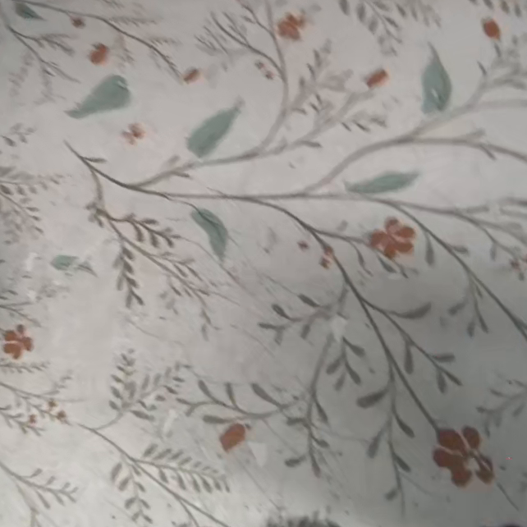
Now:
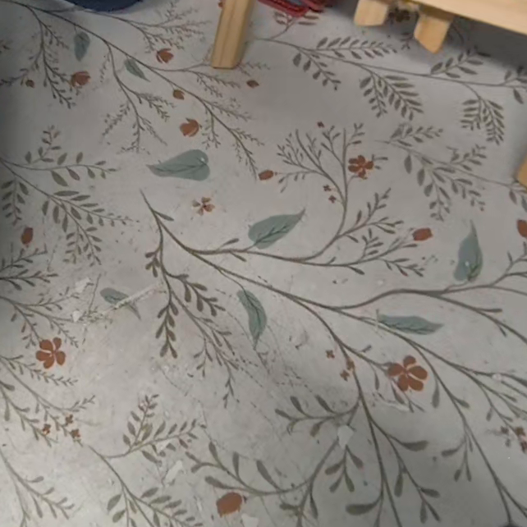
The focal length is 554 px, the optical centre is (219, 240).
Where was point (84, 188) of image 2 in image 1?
[7, 160]
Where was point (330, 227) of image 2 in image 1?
[273, 108]
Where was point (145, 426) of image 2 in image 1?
[129, 385]
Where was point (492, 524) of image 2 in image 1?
[520, 369]
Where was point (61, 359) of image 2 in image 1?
[29, 344]
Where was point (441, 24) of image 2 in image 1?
out of view
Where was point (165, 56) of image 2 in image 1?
out of view
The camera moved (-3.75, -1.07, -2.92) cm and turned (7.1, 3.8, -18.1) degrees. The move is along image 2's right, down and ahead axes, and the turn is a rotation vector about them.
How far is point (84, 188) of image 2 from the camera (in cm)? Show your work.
In image 1: (7, 160)
Lens distortion: small, but non-square pixels can throw off triangulation
Depth by eye ~ 29.7 cm
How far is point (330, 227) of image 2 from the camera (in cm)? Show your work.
In image 1: (273, 108)
Lens distortion: small, but non-square pixels can throw off triangulation
Depth by eye ~ 28.1 cm
